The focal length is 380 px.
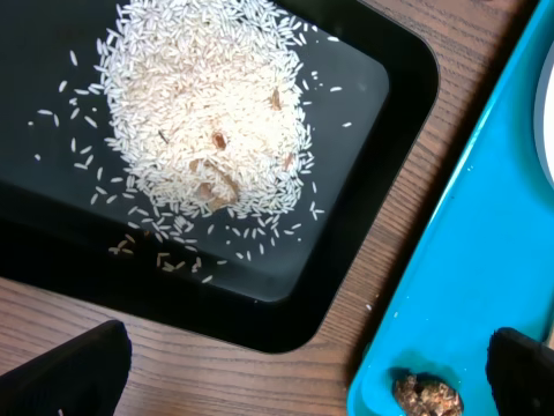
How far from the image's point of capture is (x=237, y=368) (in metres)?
0.264

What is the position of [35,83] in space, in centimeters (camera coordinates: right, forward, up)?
(-12.2, 20.1, 6.3)

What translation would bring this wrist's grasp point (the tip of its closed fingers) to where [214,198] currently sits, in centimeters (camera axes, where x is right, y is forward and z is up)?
(-4.4, 12.9, 4.0)

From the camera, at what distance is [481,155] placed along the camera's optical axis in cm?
23.4

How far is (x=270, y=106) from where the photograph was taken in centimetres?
21.1

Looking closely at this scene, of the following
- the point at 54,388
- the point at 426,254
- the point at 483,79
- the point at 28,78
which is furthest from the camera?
the point at 426,254

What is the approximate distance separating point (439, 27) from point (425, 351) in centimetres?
22.5

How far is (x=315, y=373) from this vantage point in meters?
0.272

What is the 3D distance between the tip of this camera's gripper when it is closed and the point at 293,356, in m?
0.186

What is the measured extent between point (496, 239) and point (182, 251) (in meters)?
0.213

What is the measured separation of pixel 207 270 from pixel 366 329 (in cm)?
12.1

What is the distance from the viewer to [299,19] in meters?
0.201

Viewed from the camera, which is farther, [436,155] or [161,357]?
[161,357]

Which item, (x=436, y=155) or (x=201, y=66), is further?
(x=436, y=155)

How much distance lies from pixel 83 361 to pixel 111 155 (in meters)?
0.154

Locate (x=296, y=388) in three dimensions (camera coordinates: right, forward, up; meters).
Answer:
(0.014, 0.274, -0.133)

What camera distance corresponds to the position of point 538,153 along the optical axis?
230 mm

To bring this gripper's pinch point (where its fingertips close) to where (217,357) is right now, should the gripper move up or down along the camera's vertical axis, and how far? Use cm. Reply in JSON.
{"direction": "down", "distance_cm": 6.8}

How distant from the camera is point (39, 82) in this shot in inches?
7.90

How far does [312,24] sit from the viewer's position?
0.203 m

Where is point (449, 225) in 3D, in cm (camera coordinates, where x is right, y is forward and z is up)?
(11.8, 24.6, -1.2)

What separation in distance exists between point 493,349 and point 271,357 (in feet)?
0.648

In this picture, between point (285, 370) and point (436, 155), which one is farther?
point (285, 370)

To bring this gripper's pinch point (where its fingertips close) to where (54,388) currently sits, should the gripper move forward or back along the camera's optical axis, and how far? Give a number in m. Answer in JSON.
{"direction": "back", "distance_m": 0.023}

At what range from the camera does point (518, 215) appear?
0.816 ft

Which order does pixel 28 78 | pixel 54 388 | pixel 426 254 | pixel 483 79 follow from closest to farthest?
1. pixel 54 388
2. pixel 28 78
3. pixel 483 79
4. pixel 426 254

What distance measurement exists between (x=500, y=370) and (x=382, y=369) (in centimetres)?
20.8
